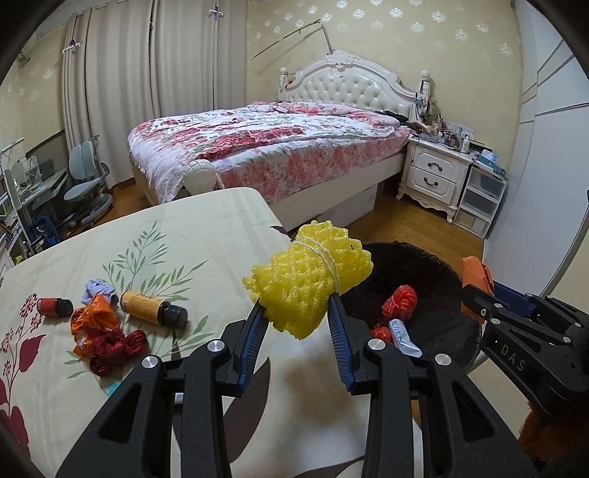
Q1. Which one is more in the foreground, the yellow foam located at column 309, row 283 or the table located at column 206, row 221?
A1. Between the yellow foam located at column 309, row 283 and the table located at column 206, row 221, the one more in the foreground is the yellow foam.

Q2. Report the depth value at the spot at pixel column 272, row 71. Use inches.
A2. From the viewpoint of this photo, the spot at pixel column 272, row 71 is 96.3 inches away.

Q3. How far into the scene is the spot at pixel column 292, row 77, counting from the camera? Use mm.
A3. Along the camera's viewing axis, the spot at pixel column 292, row 77 is 2320 millimetres out.

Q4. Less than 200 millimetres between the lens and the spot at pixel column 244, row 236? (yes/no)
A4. no

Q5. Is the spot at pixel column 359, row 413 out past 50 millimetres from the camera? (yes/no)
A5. yes

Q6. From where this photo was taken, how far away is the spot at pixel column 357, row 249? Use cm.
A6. The distance between the lens and the spot at pixel column 357, row 249 is 12.5 centimetres.

